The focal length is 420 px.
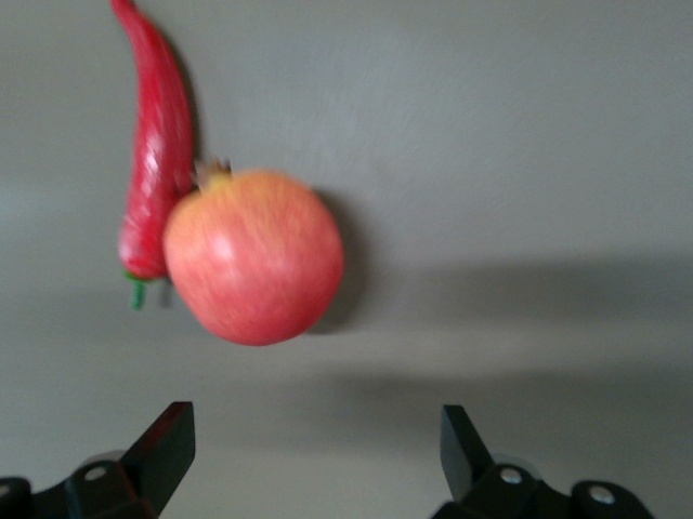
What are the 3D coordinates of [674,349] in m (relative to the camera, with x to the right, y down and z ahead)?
(0.149, 0.041, 0.190)

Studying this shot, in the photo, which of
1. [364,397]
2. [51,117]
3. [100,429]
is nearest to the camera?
[364,397]

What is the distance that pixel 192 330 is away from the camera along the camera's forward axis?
0.252 m

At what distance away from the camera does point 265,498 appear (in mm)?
254

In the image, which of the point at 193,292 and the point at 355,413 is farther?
the point at 355,413

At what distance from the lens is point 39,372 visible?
0.287 m

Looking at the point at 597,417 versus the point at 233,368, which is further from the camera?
the point at 233,368

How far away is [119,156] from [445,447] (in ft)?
0.781

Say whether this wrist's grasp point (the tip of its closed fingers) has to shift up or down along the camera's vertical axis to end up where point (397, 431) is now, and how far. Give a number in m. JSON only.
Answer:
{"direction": "down", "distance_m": 0.034}

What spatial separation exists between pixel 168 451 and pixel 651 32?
24.7 cm

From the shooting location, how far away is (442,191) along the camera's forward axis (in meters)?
0.207

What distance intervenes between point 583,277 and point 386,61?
141 mm

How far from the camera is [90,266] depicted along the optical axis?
0.265m

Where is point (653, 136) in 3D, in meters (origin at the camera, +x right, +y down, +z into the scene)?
(0.134, -0.055, 0.182)

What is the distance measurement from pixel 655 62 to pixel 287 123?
17.1 centimetres

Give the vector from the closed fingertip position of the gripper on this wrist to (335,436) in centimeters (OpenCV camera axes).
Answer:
(0.3, 4.0, 7.4)

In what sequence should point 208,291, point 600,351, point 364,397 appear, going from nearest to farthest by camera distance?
1. point 208,291
2. point 600,351
3. point 364,397

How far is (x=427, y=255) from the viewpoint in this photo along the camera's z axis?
0.213 m

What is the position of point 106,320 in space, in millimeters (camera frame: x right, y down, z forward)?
(-156, 38, 267)

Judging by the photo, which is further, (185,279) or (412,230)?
(412,230)

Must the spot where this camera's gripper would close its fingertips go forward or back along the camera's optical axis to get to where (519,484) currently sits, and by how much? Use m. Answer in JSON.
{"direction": "back", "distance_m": 0.064}

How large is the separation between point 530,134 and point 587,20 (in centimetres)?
5.3

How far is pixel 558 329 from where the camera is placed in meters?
0.201

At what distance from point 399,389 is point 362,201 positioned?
0.336 ft

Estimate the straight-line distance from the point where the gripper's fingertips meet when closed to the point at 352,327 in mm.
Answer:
69

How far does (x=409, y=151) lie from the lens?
208mm

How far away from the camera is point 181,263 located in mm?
165
